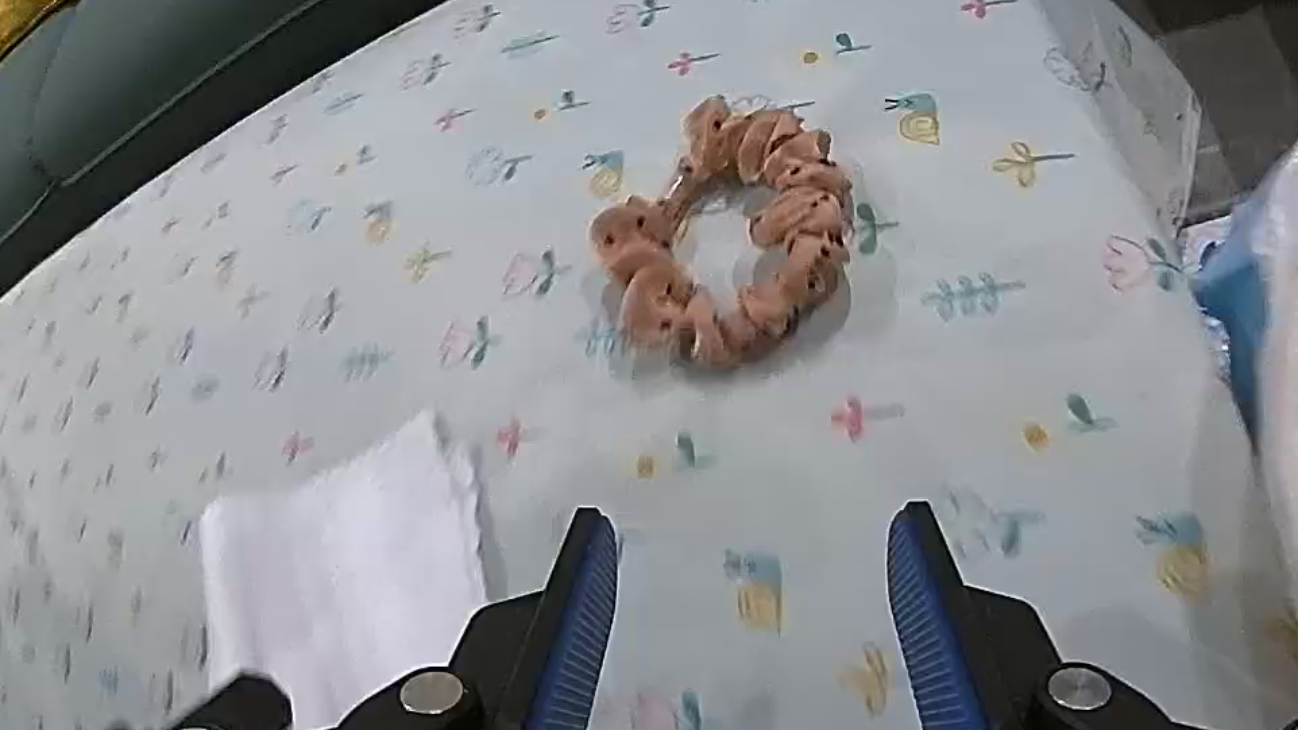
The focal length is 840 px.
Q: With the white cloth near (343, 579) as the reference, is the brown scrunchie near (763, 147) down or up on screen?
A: Up.
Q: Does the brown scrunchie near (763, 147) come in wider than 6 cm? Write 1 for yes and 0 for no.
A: 1
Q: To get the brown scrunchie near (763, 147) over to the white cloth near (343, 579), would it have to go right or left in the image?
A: Left.
